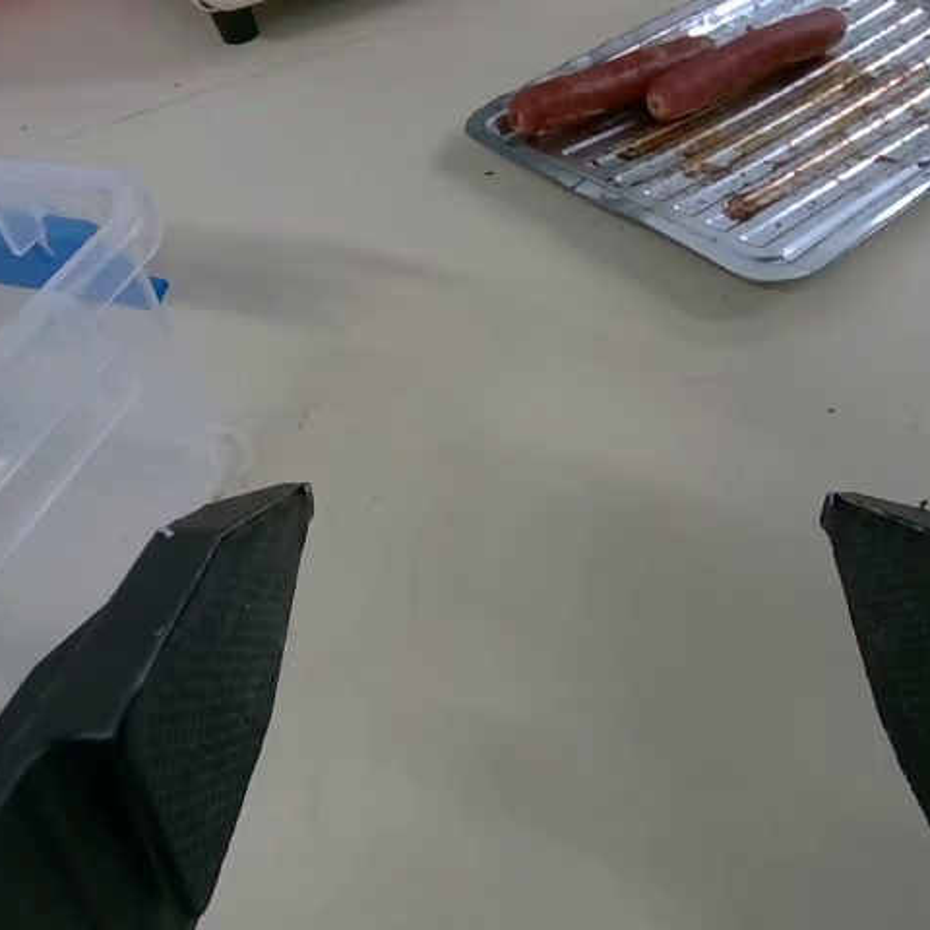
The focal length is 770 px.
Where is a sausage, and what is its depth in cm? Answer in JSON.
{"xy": [733, 68], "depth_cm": 27.2}
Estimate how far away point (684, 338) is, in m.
0.20
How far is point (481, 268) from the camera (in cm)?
23.1
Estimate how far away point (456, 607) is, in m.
0.16
